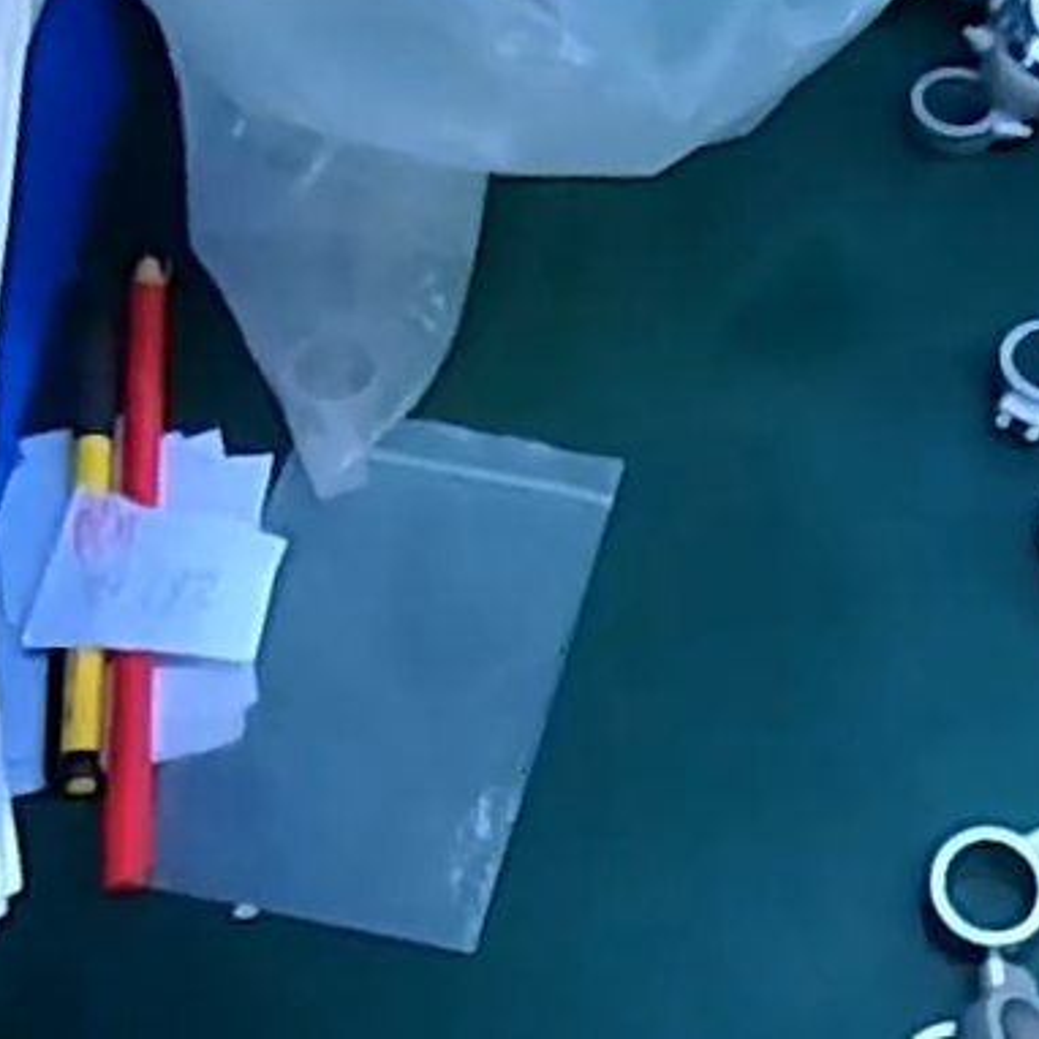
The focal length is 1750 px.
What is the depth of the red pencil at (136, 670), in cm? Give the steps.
Opposite edges: (148, 254), (124, 891)
Actual size across the view ≈ 15.0 cm
Size in the image = √((148 − 124)² + (891 − 254)²) = 637 px
Depth = focal length × actual size ÷ size in the image = 1750 × 15.0 ÷ 637 = 41.2 cm
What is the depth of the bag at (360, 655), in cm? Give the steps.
Opposite edges: (452, 424), (299, 918)
Actual size across the view ≈ 12.0 cm
Size in the image = √((452 − 299)² + (918 − 424)²) = 517 px
Depth = focal length × actual size ÷ size in the image = 1750 × 12.0 ÷ 517 = 40.6 cm
